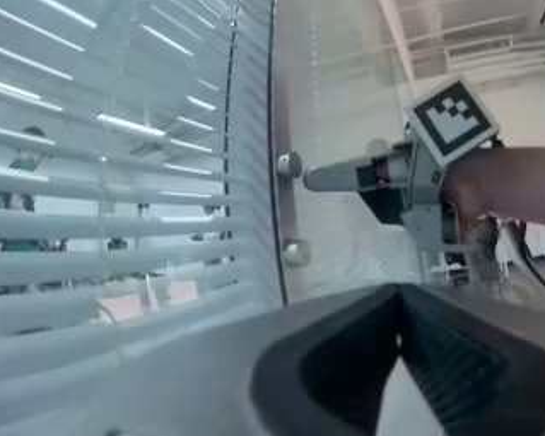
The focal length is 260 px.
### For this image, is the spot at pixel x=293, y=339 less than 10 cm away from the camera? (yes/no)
yes

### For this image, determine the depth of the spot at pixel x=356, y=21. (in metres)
about 0.669 m

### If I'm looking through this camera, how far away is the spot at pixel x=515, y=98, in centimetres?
about 195.7 cm

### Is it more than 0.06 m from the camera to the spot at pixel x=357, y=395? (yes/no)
yes

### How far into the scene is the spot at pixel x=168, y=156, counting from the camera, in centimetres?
about 22.5 cm

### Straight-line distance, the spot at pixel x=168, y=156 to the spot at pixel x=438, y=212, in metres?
about 0.239 m

